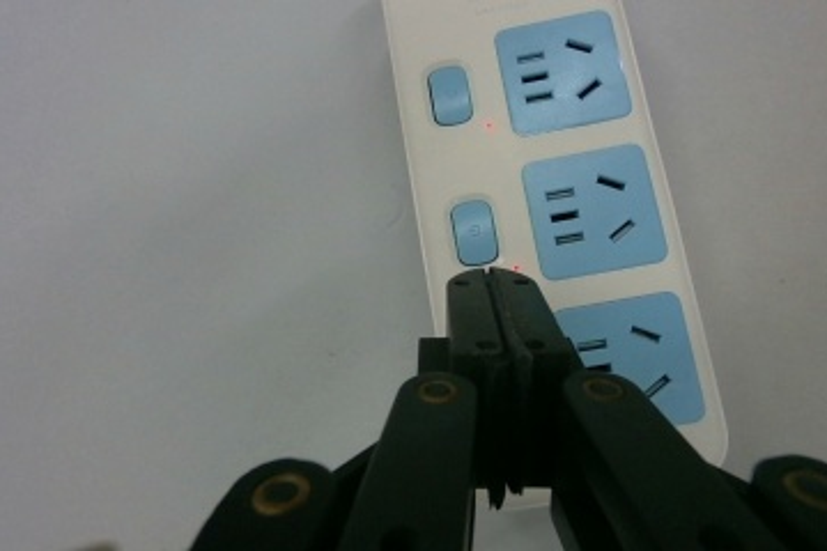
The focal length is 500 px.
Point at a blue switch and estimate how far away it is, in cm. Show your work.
Position in the image: (474, 223)
Edge pixels: (469, 200), (479, 262)
Size in pixels = √((479 - 469)² + (262 - 200)²) = 63 px
True size ≈ 1.8 cm
Depth = focal length × true size / size in pixels = 500 × 1.8 / 63 = 14.3 cm
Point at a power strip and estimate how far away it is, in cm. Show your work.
Position in the image: (540, 182)
Edge pixels: (425, 259), (672, 205)
Size in pixels = √((672 - 425)² + (259 - 205)²) = 253 px
True size ≈ 7.0 cm
Depth = focal length × true size / size in pixels = 500 × 7.0 / 253 = 13.8 cm
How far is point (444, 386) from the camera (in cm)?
7.4
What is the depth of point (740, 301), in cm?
15.8
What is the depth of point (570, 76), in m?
0.143
